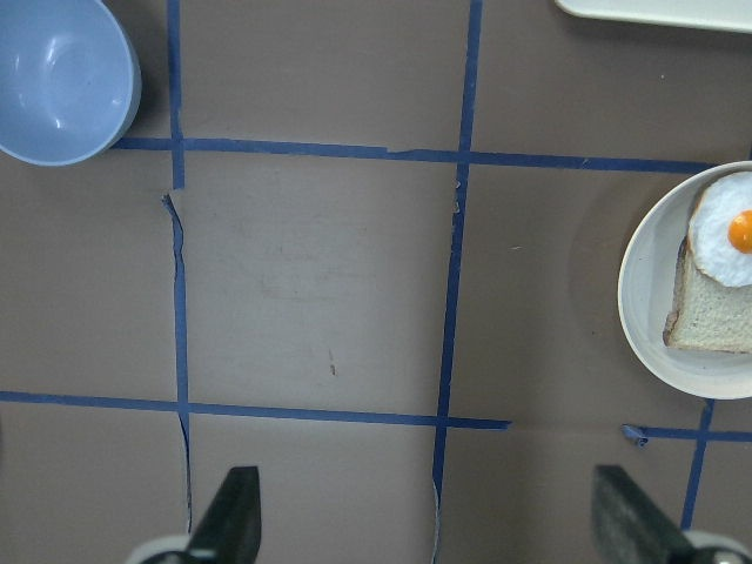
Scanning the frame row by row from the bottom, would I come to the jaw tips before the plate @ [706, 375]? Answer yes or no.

Yes.

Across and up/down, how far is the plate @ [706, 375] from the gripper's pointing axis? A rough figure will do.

The alignment correction needed for the plate @ [706, 375] in gripper coordinates is 278 millimetres to the right and 58 millimetres down.

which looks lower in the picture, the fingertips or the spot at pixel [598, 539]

The spot at pixel [598, 539] is lower in the picture.

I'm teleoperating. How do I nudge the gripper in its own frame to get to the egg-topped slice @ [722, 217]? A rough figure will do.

The fingertips need to go 262 millimetres to the right, 81 millimetres up and 283 millimetres forward.

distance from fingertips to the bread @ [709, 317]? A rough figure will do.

Around 402 millimetres, I'd say.

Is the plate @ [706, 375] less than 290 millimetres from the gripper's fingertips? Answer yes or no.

no

